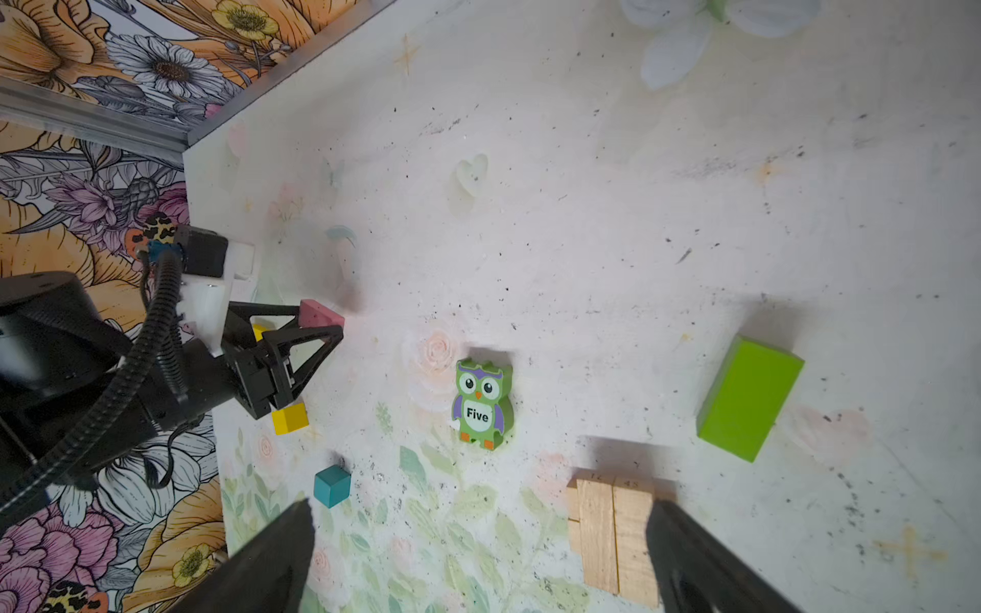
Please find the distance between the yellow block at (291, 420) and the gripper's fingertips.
0.438 metres
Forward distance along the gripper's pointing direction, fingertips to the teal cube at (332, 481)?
0.230 metres
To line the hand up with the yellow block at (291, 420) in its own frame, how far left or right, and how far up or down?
left: 0.244 metres, down: 0.219 metres
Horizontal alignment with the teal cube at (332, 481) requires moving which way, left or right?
left
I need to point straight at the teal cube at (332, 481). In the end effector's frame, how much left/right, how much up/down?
left: 0.175 metres, down: 0.256 metres
